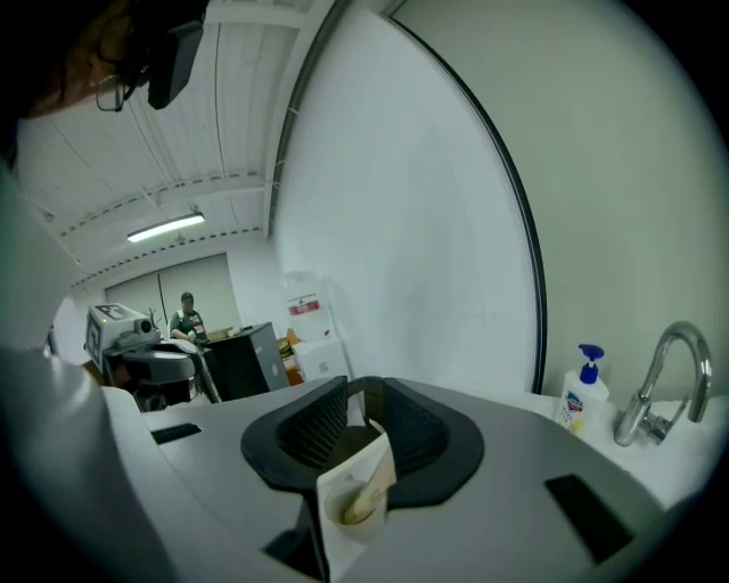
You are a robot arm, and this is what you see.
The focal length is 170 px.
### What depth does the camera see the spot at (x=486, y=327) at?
35.4 centimeters

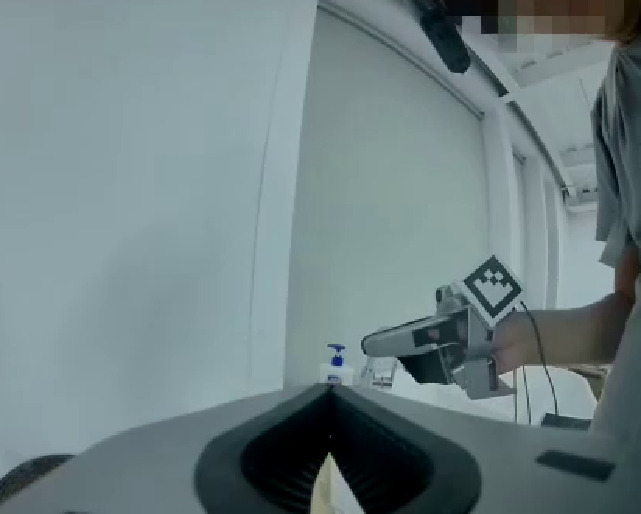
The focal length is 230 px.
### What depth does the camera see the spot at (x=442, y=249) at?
116.7 centimeters

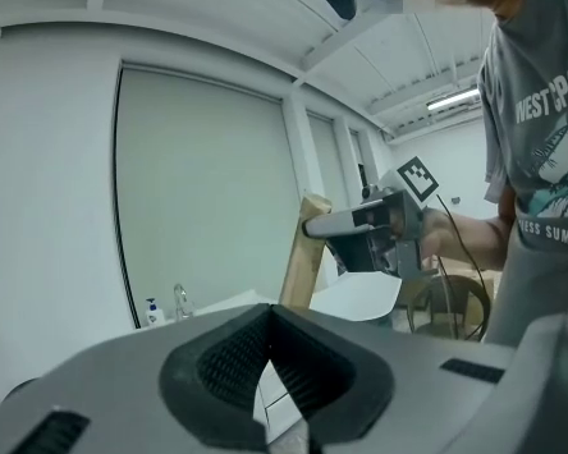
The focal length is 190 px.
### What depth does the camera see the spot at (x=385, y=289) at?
147.8 centimeters

